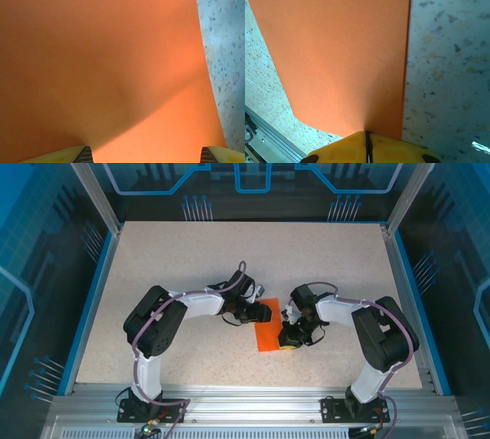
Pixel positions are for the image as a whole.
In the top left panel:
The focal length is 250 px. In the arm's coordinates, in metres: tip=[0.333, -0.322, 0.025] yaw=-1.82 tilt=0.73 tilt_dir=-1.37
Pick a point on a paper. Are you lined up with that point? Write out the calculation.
Paper: pixel (79, 29)
Going straight down, the gripper lands at: (123, 142)
Offset right in the picture ≈ -0.017 m
Offset up in the picture ≈ 0.048 m
Picture right, in the arm's axes = (cos(yaw), sin(yaw)) = (cos(-1.82), sin(-1.82)) = (-0.247, -0.969)
Picture up, in the arm's axes = (-sin(yaw), cos(yaw)) = (0.969, -0.247)
Move = offset right × picture right + offset up × picture up = -0.017 × (-0.247, -0.969) + 0.048 × (0.969, -0.247) = (0.051, 0.005) m
New position = tip + move = (0.333, -0.322) + (0.051, 0.005) = (0.384, -0.317) m
Distance to move = √(0.051² + 0.005²) = 0.051 m
Lined up (within 0.02 m)? 0.051 ≥ 0.02, so no
